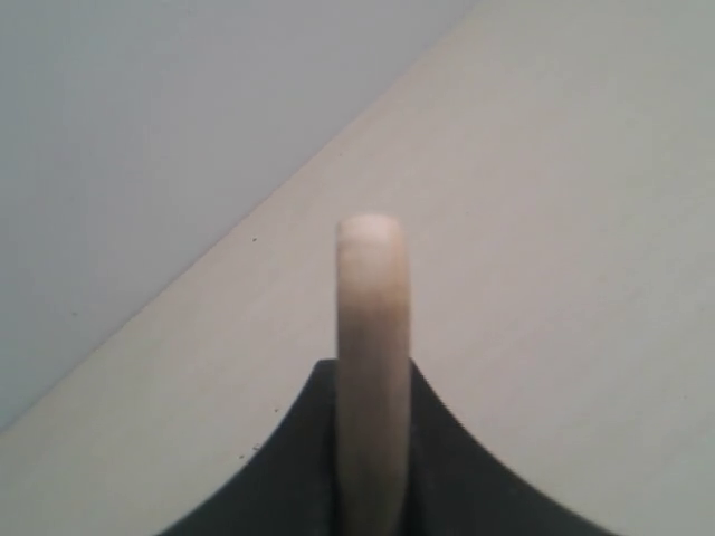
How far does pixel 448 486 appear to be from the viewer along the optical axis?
0.071 meters

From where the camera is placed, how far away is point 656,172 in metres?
0.269

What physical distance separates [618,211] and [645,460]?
122mm

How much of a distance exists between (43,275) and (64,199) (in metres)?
0.080

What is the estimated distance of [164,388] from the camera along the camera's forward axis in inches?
16.87

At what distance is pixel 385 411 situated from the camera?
0.077 metres

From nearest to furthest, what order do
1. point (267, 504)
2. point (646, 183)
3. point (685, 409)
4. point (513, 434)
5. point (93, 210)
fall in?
1. point (267, 504)
2. point (685, 409)
3. point (513, 434)
4. point (646, 183)
5. point (93, 210)

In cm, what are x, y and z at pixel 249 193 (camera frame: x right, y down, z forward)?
(-10.7, -5.4, 55.8)

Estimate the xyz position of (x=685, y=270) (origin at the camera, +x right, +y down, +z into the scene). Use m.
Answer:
(0.134, 0.010, 0.227)

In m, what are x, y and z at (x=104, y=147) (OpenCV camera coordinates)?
(-0.225, -0.089, 0.497)

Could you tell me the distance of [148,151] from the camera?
20.05 inches

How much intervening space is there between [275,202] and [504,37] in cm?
25.5

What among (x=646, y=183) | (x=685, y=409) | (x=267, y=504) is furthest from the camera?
(x=646, y=183)

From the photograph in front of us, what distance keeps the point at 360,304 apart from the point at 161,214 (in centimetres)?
50.2

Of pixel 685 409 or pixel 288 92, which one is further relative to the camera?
pixel 288 92

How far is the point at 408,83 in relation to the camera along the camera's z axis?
0.534m

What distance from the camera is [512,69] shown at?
1.388 ft

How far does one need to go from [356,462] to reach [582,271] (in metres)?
0.208

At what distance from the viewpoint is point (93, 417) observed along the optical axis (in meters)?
0.470

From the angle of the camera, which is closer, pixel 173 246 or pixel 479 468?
pixel 479 468

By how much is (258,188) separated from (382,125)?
0.471ft

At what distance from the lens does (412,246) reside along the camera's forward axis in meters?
0.351
